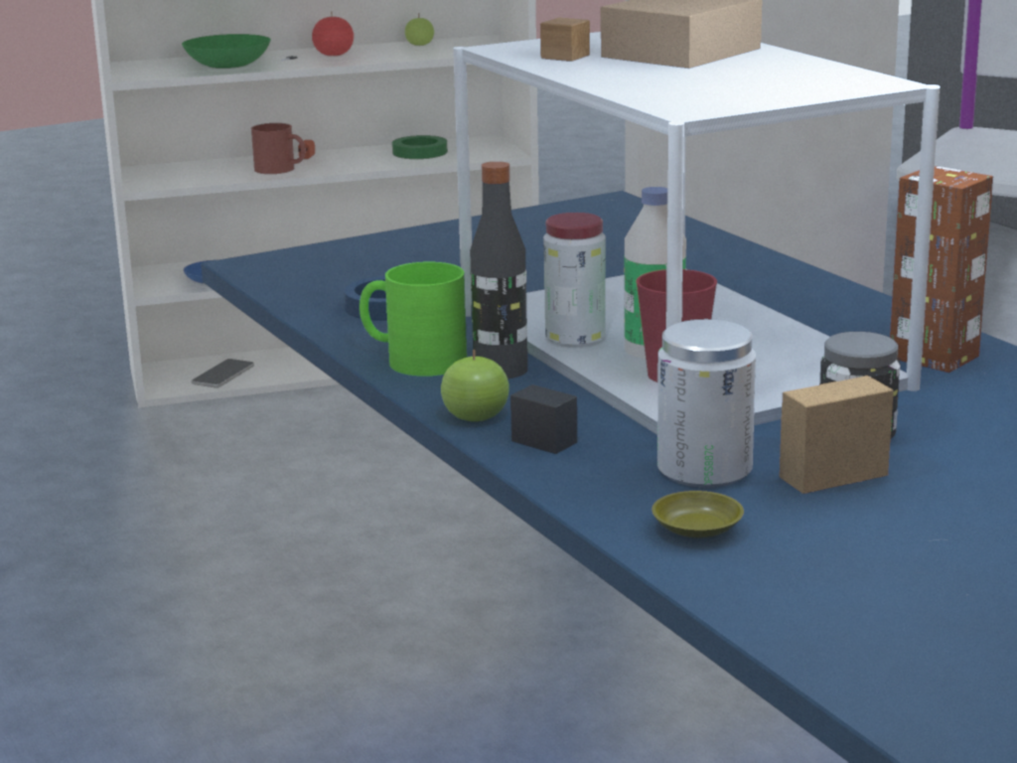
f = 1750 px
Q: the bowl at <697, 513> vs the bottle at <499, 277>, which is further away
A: the bottle
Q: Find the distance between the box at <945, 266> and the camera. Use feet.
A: 6.1 feet
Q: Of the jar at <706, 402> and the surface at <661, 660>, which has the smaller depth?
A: the jar at <706, 402>
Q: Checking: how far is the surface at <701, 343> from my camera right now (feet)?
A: 5.2 feet
